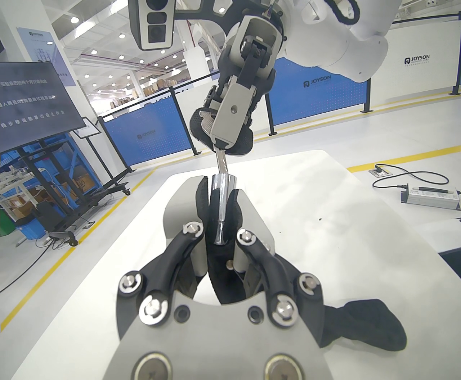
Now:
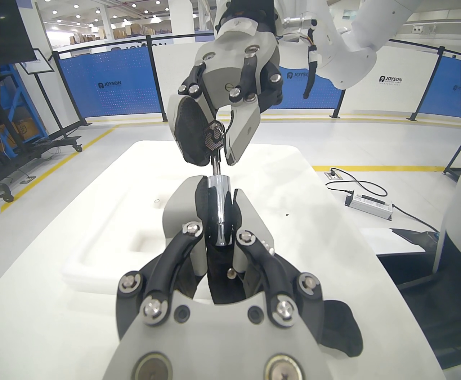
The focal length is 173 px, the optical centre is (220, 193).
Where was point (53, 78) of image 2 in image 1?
[101, 138]
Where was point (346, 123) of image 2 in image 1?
[381, 114]
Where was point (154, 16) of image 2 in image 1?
[174, 69]
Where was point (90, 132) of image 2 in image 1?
[135, 177]
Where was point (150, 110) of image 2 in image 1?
[181, 148]
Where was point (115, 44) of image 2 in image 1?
[146, 100]
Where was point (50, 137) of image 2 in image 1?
[104, 186]
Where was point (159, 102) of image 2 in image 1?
[188, 139]
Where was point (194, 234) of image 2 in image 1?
moved
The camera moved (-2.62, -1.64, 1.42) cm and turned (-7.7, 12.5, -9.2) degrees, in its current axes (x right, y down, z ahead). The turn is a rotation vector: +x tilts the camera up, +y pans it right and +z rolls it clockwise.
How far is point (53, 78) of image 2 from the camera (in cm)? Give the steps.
Same point in image 1: (101, 138)
Lens distortion: too large to triangulate
Depth ≈ 238.4 cm
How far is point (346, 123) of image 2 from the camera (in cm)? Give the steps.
Same point in image 1: (381, 114)
Lens distortion: too large to triangulate
Depth ≈ 264.9 cm
